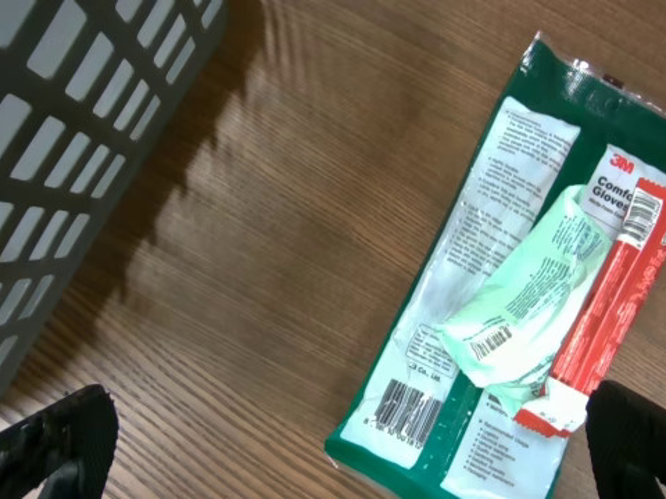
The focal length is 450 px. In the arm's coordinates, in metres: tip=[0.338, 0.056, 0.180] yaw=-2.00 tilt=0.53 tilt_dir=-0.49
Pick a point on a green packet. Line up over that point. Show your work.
Green packet: at (429, 437)
Spot straight below the gripper: (340, 326)
Error right in the image ≈ 0.054 m
Error up in the image ≈ -0.064 m
Image right, in the arm's axes = (cos(yaw), sin(yaw)) = (cos(-2.00), sin(-2.00)) = (-0.416, -0.909)
Image up, in the arm's axes = (-sin(yaw), cos(yaw)) = (0.909, -0.416)
Move = error right * image right + error up * image up = 0.054 * (-0.416, -0.909) + (-0.064) * (0.909, -0.416) = (-0.081, -0.022) m
New position = tip + move = (0.338, 0.056) + (-0.081, -0.022) = (0.257, 0.034) m
Distance to move = sqrt((-0.081)^2 + (-0.022)^2) = 0.084 m
Already lined up (within 0.02 m)? 0.084 >= 0.02, so no
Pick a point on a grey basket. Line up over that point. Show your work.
Grey basket: at (50, 81)
Spot straight below the gripper: (340, 326)
Error right in the image ≈ -0.111 m
Error up in the image ≈ 0.102 m
Image right, in the arm's axes = (cos(yaw), sin(yaw)) = (cos(-2.00), sin(-2.00)) = (-0.416, -0.909)
Image up, in the arm's axes = (-sin(yaw), cos(yaw)) = (0.909, -0.416)
Move = error right * image right + error up * image up = -0.111 * (-0.416, -0.909) + 0.102 * (0.909, -0.416) = (0.139, 0.058) m
New position = tip + move = (0.338, 0.056) + (0.139, 0.058) = (0.477, 0.114) m
Distance to move = sqrt(0.139^2 + 0.058^2) = 0.151 m
Already lined up (within 0.02 m)? 0.151 >= 0.02, so no
